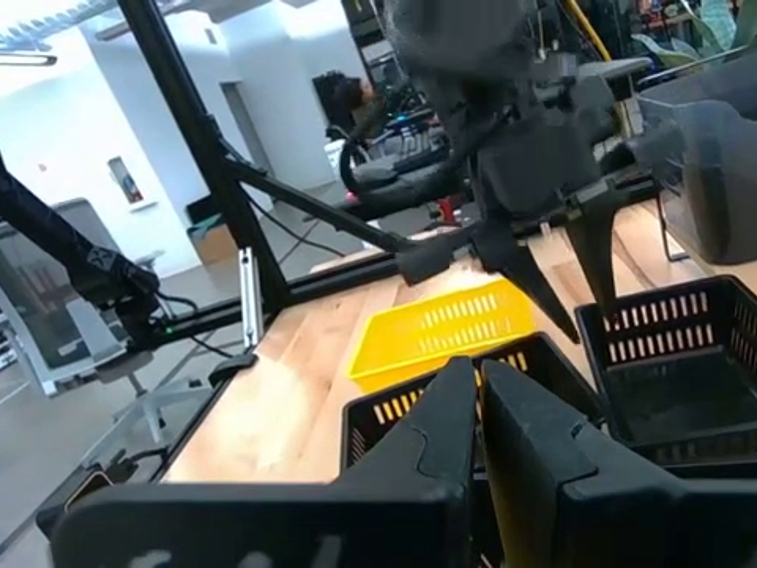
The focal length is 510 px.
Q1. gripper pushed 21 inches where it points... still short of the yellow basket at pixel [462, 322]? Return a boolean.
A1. False

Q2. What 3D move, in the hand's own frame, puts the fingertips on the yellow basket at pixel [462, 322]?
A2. 0.6 inches to the right, then 5.9 inches down, then 14.0 inches forward

